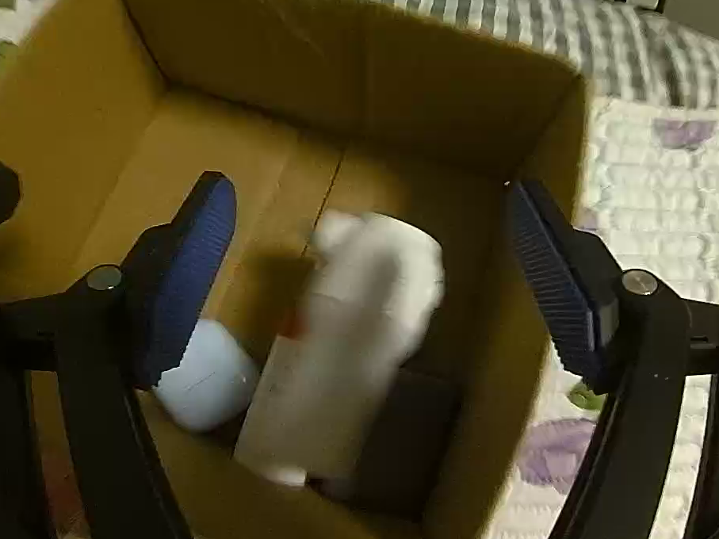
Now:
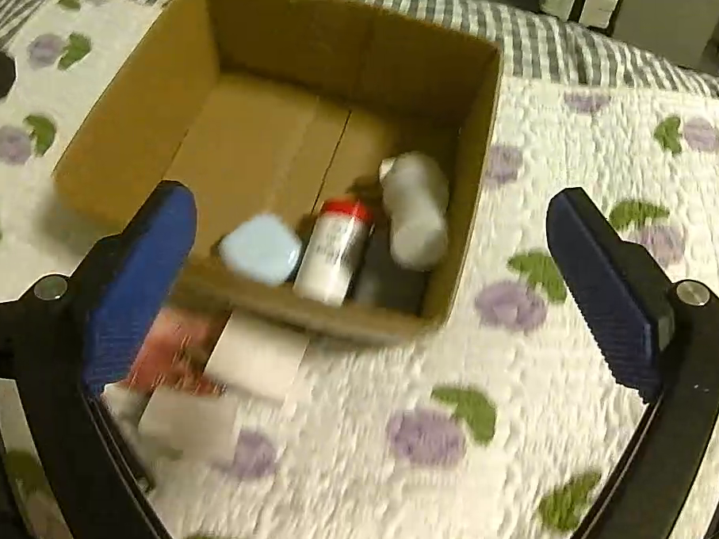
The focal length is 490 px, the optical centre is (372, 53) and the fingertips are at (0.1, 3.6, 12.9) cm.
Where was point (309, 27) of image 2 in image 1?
[273, 29]
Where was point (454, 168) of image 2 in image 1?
[496, 241]
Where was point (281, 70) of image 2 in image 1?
[244, 93]
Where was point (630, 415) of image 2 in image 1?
out of view
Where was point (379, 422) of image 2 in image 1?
out of view
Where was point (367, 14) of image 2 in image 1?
[351, 9]
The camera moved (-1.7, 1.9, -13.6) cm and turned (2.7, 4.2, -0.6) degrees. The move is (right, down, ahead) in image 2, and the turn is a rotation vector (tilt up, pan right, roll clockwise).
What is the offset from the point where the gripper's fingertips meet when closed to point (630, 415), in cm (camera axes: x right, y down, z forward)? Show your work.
In image 1: out of view, so can't triangulate
Depth by eye ≈ 20.8 cm
Right of the camera ≈ 15.9 cm
Down from the camera ≈ 22.4 cm
From the fingertips = (right, down, depth) - fingertips = (15.9, 22.4, 20.8) - (0.1, 3.6, 12.9) = (15.8, 18.8, 7.9) cm
Between the fingers? no
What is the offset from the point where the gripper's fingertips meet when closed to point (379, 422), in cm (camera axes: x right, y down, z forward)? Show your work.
In image 1: out of view, so can't triangulate
Depth by eye ≈ 22.3 cm
Right of the camera ≈ 0.4 cm
Down from the camera ≈ 21.3 cm
From the fingertips = (right, down, depth) - fingertips = (0.4, 21.3, 22.3) - (0.1, 3.6, 12.9) = (0.3, 17.7, 9.4) cm
Between the fingers? no
